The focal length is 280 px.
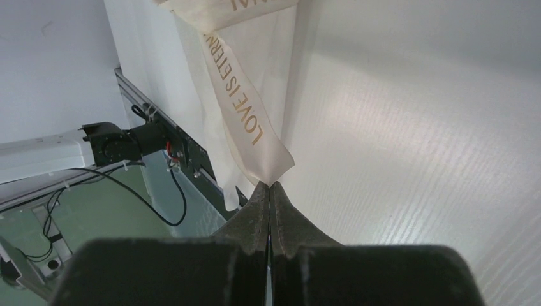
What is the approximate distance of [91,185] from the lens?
2.832 ft

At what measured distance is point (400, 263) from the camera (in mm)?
31

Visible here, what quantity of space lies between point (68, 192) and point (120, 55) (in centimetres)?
45.6

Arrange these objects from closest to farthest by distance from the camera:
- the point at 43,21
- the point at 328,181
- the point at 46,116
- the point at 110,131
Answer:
the point at 328,181, the point at 110,131, the point at 43,21, the point at 46,116

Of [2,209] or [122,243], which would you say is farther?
[2,209]

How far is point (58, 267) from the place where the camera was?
80.4 cm

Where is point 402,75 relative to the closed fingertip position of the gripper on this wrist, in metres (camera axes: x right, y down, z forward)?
(0.087, -0.068, 0.032)

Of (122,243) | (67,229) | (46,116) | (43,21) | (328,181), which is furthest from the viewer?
(67,229)

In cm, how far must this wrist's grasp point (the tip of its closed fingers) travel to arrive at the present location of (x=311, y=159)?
13.7

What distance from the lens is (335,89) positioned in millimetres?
226

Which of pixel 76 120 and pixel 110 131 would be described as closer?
pixel 110 131

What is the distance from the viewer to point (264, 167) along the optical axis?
0.419 ft

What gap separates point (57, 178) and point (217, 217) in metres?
0.555

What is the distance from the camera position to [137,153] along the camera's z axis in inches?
21.10

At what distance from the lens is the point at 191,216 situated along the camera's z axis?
701 mm

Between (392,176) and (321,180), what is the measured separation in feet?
0.258

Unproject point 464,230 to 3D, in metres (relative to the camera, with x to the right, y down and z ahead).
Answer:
(0.132, 0.053, 0.188)

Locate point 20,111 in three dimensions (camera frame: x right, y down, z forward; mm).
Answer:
(-608, -100, 657)

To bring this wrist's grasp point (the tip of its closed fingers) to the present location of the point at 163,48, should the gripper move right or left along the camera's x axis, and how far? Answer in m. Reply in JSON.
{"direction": "left", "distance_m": 0.183}

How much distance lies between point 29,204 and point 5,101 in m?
0.287

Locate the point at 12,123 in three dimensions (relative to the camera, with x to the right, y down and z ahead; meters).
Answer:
(-0.629, -0.072, 0.657)

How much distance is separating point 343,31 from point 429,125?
0.297ft

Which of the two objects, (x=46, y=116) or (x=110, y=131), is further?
(x=46, y=116)

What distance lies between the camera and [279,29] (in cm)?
22.7

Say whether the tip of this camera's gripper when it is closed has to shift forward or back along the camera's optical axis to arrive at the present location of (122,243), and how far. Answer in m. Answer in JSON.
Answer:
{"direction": "back", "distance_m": 0.117}

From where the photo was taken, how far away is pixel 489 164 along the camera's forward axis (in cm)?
16.2

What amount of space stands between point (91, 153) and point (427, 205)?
0.519 metres
